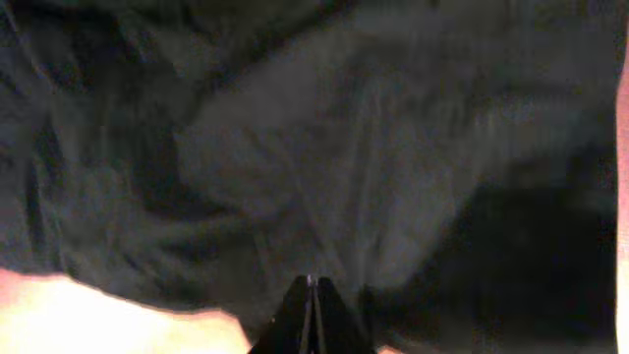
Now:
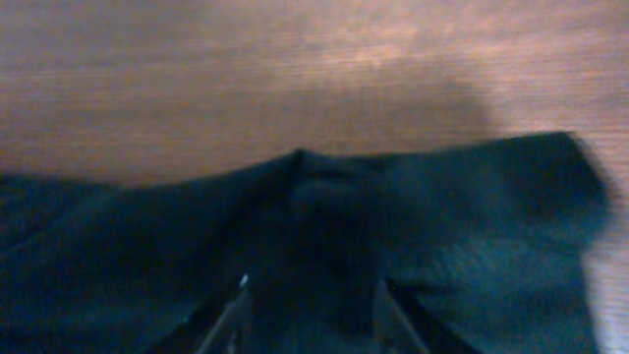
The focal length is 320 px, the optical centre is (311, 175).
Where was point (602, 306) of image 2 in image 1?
out of view
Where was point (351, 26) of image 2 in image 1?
out of view
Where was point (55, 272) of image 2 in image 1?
out of view
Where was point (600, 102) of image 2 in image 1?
out of view
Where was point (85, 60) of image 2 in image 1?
out of view
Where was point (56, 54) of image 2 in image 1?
out of view
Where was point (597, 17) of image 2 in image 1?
out of view
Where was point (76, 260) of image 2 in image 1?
out of view
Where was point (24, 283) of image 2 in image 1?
out of view
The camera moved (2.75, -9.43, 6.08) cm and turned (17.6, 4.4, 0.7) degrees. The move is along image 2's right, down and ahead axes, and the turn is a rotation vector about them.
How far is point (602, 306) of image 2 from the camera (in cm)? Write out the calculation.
In image 1: out of view, so can't triangulate
Depth ~ 10.6 cm
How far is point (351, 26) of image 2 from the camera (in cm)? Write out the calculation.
In image 1: out of view, so can't triangulate
Depth ~ 12.1 cm
